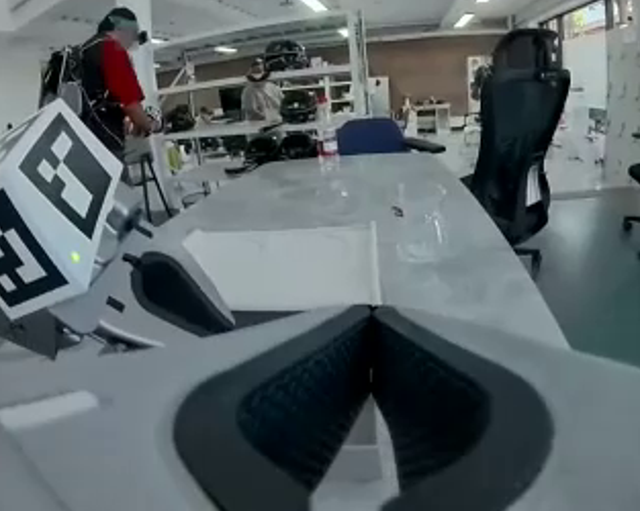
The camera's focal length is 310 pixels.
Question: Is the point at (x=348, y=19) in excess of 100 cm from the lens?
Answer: Yes.

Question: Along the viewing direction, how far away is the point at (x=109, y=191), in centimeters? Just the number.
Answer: 17.2

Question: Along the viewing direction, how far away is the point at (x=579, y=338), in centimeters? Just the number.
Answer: 102.1

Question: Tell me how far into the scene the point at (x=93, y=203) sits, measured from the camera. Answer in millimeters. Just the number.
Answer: 157

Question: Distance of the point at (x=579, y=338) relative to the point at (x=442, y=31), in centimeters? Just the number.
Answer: 457.9

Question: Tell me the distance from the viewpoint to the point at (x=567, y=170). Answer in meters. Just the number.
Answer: 2.802

